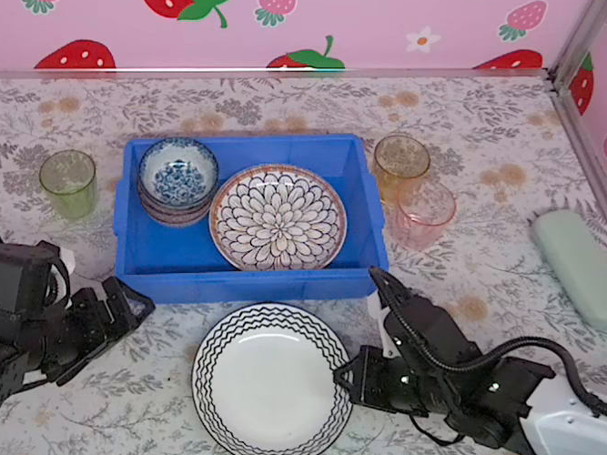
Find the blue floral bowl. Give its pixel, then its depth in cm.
(177, 172), 100.8 cm
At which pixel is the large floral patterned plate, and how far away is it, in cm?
(268, 218), 102.7 cm
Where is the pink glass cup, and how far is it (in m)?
(424, 212), 1.036 m
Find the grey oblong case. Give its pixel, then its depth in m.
(565, 239), 0.982 m
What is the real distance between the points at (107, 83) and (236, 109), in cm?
24.7
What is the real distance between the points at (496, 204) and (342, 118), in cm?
28.9
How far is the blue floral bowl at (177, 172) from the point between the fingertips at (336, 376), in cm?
36.4
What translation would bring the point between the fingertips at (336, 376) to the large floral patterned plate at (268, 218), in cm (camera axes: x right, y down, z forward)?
-7.4, -18.3, 16.9
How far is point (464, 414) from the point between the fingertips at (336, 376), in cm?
23.7
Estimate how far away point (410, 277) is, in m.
0.981
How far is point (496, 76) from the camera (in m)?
1.251
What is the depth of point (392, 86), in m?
1.232
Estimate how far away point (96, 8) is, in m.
1.171
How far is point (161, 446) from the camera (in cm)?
83.4
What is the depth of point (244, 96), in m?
1.215
